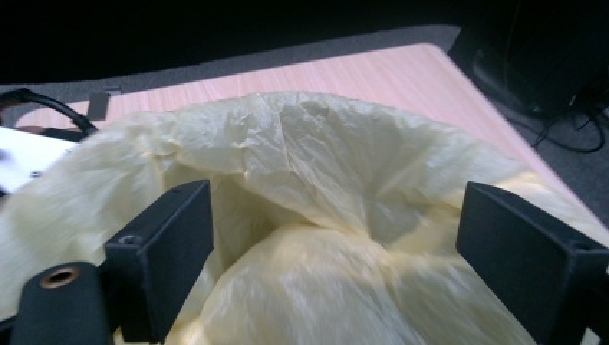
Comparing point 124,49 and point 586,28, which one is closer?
point 124,49

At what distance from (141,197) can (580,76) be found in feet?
5.477

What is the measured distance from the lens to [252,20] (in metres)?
1.084

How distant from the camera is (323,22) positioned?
1.190 meters

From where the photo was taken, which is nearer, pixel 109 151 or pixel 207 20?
pixel 109 151

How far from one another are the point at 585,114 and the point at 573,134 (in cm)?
15.8

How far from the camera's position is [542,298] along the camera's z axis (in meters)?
0.067

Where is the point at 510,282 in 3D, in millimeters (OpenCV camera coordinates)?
(51, 27, 76)

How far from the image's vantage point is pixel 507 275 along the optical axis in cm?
7.7

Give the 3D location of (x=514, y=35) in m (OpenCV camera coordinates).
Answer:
(0.885, -0.576, 1.300)

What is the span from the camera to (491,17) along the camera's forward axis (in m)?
1.312

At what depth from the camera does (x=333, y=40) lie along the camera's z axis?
128.2 centimetres

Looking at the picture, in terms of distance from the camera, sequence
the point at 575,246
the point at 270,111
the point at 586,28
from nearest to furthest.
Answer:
the point at 575,246 → the point at 270,111 → the point at 586,28

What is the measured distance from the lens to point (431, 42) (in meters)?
1.426

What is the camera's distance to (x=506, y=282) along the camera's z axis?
7.7 cm

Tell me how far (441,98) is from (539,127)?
4.449ft

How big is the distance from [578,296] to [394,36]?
58.62 inches

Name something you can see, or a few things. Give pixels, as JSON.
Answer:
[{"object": "bag", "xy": [323, 178]}]
